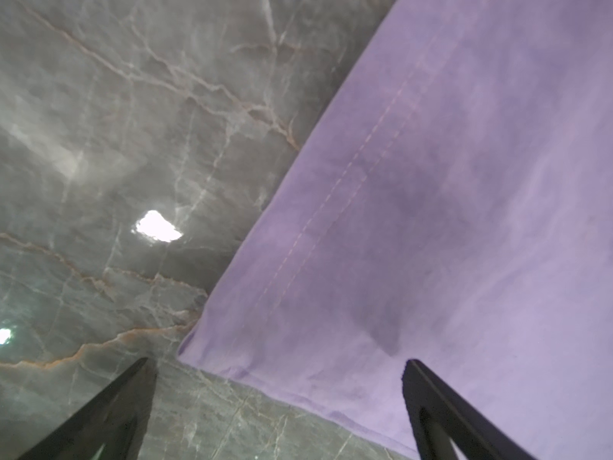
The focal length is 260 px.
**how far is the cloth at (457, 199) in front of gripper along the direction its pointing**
2.2 centimetres

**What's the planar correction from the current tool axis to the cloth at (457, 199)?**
right 6.4 centimetres; up 5.5 centimetres

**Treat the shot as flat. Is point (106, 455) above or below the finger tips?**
below

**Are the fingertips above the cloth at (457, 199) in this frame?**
no

